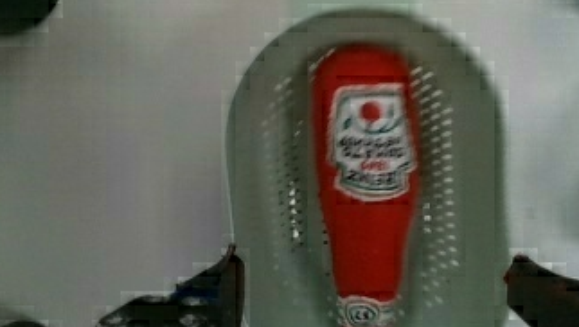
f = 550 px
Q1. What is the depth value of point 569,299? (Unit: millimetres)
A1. Approximately 141mm.

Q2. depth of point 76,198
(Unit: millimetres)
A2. Close to 376mm.

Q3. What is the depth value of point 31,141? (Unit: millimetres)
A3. Somewhere near 376mm.

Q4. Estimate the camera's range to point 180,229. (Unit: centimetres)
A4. Roughly 38.2cm.

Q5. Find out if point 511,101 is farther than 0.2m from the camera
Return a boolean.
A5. True

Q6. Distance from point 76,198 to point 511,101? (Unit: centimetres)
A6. ~30.0cm

